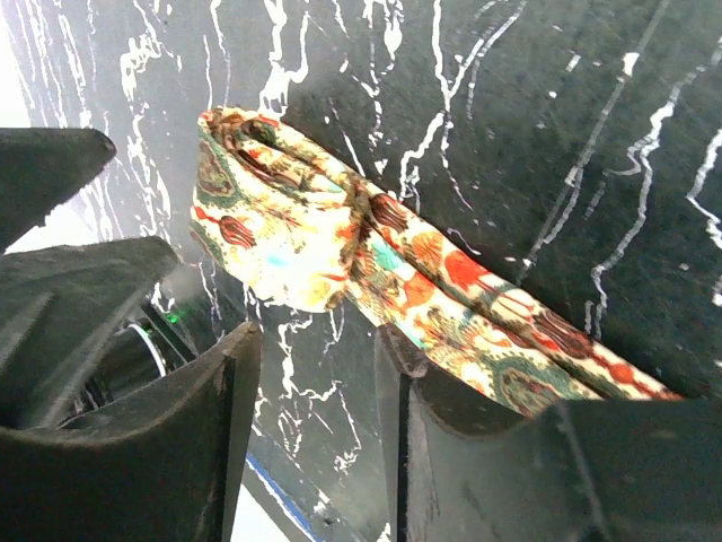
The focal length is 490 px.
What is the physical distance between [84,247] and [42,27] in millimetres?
327

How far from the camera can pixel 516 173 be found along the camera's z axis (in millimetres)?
141

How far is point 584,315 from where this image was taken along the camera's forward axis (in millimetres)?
143

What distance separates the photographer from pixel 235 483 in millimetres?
117

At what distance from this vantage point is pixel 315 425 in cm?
29.1

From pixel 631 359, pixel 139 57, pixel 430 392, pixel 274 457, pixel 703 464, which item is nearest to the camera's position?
pixel 703 464

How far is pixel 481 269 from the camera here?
154mm

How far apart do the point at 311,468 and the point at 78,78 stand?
12.65 inches

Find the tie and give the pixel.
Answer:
(358, 248)

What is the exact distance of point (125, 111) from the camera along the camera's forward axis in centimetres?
31.0

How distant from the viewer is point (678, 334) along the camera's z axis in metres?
0.127

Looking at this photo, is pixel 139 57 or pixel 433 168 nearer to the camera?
pixel 433 168

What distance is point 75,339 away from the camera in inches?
5.56

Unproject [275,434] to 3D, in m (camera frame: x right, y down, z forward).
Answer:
(-0.060, 0.115, 0.341)

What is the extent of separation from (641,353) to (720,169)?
0.052 metres

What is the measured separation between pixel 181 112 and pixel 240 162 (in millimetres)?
119

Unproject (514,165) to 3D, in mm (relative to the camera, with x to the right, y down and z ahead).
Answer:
(43, -30, 140)

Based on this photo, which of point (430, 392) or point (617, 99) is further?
point (617, 99)
